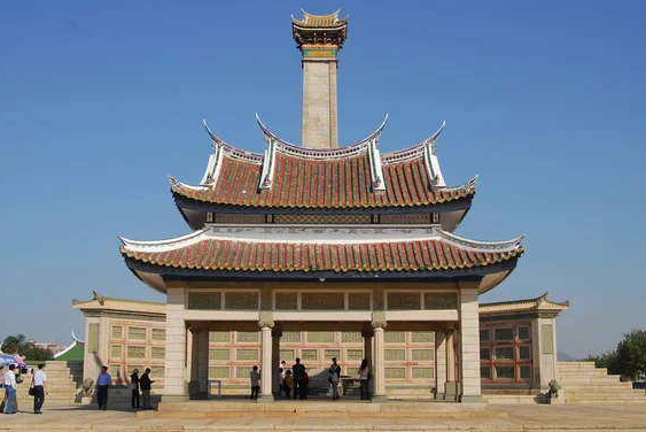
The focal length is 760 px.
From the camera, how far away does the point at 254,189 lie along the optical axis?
1128 inches

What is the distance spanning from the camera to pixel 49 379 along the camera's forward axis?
37.6 m

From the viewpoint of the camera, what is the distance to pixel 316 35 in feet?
136

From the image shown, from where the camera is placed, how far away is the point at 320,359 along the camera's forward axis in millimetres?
41154

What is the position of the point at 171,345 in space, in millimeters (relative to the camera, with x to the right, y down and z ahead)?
(-4999, 4260, 25262)

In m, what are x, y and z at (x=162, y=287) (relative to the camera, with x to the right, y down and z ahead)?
(-5.96, 2.66, 28.37)

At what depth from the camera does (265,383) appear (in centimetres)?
2582

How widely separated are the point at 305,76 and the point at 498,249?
738 inches

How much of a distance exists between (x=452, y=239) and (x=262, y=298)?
22.8ft

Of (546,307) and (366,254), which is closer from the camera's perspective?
(366,254)

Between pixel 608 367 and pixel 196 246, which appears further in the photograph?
pixel 608 367

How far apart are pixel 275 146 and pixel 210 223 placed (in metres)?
4.90

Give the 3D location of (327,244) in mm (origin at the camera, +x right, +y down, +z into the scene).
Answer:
(164, 1002, 27285)

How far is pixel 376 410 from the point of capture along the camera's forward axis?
81.7ft

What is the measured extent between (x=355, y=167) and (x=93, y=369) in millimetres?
16804

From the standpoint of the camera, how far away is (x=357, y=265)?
25617 millimetres

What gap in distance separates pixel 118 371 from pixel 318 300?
53.6ft

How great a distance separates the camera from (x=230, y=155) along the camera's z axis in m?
30.4

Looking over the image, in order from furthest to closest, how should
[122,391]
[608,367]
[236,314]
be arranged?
[608,367] → [122,391] → [236,314]

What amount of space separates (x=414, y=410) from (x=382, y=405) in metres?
1.06

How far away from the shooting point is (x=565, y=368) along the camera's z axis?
3904cm

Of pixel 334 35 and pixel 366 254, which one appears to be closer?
pixel 366 254

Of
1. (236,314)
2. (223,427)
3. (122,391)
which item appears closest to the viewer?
(223,427)
